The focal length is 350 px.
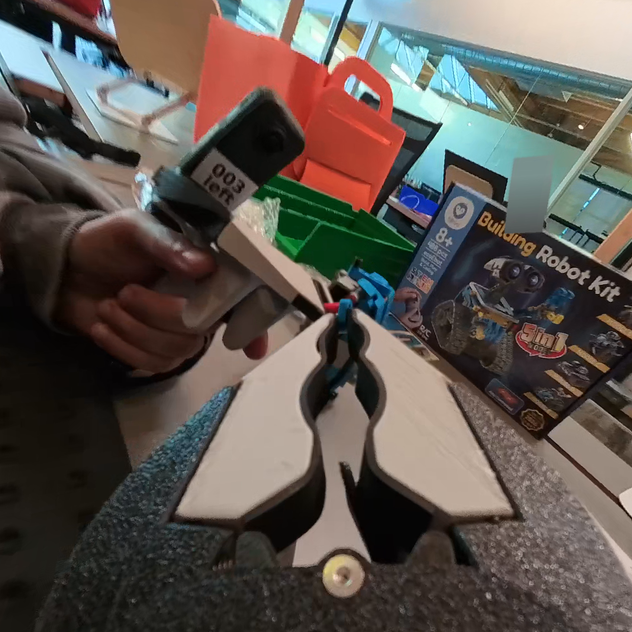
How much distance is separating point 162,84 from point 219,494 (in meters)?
1.205

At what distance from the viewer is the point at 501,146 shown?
400.2cm

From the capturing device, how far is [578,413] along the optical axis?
2.645m

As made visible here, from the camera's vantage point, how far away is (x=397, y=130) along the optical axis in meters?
0.741

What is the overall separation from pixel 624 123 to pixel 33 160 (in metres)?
4.615

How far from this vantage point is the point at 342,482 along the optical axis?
0.813ft

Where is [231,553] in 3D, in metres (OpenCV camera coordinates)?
(-0.014, 0.041, 0.057)

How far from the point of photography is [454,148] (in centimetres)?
440.6

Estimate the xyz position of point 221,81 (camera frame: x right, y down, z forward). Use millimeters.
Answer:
(-182, -465, 789)

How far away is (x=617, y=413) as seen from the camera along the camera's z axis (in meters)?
2.954

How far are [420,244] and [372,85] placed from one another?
0.328m

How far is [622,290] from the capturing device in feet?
1.209

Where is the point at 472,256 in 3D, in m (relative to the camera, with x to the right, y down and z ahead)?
(0.231, -0.084, 0.502)

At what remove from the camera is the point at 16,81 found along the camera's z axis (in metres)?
0.849

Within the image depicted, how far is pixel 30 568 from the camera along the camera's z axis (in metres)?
0.131

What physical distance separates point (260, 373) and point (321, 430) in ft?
0.674

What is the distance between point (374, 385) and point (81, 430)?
16.9 cm

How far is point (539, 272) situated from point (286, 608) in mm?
497
